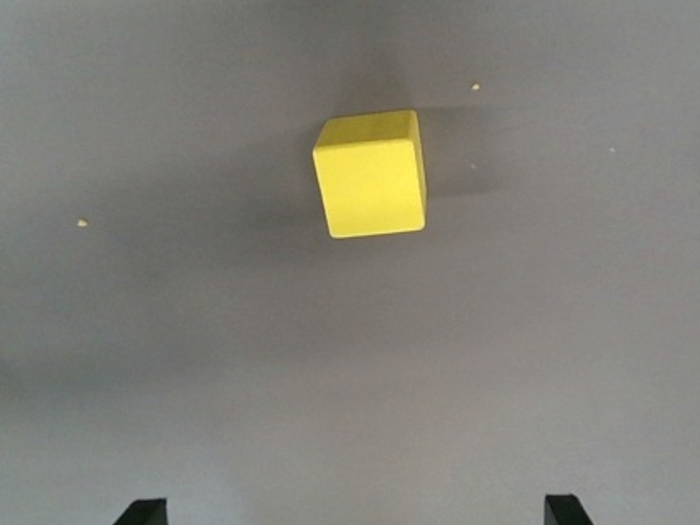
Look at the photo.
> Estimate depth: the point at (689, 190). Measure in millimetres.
344 mm
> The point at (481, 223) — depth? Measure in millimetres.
371 mm
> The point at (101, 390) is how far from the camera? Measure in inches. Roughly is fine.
19 in
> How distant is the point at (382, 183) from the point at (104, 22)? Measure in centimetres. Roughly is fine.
17 cm
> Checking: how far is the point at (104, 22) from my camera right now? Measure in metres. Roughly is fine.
0.34 m
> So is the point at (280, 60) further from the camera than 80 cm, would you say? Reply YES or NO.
NO
